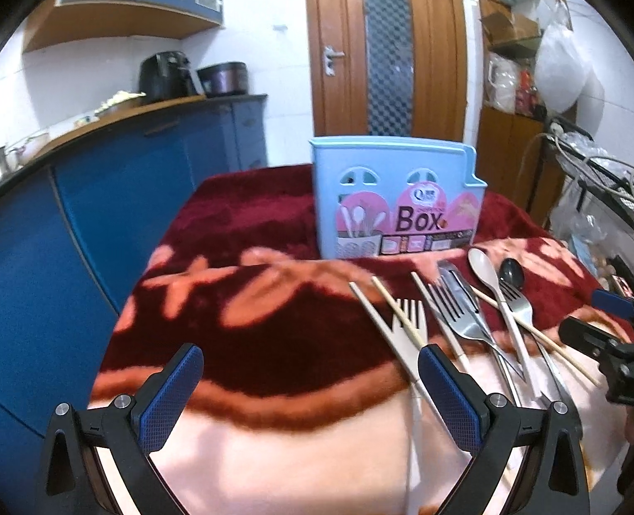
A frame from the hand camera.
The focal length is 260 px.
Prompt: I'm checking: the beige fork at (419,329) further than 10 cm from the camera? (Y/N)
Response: Y

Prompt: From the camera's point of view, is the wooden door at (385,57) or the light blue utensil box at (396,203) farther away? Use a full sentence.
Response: Between the light blue utensil box at (396,203) and the wooden door at (385,57), the one lying at greater depth is the wooden door.

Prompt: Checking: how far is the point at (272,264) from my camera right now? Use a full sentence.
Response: In camera coordinates, the point at (272,264) has a depth of 23.8 cm.

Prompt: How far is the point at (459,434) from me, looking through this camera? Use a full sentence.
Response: The range from the camera to the point at (459,434) is 6.0 cm.

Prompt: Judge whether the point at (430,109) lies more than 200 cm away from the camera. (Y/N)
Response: N

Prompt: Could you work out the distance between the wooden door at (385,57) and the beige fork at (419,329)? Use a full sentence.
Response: The beige fork at (419,329) lies at a distance from the wooden door at (385,57) of about 145.0 cm.

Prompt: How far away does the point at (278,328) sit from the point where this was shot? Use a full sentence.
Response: In camera coordinates, the point at (278,328) has a depth of 17.8 cm.

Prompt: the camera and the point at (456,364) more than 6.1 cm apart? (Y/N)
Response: Y

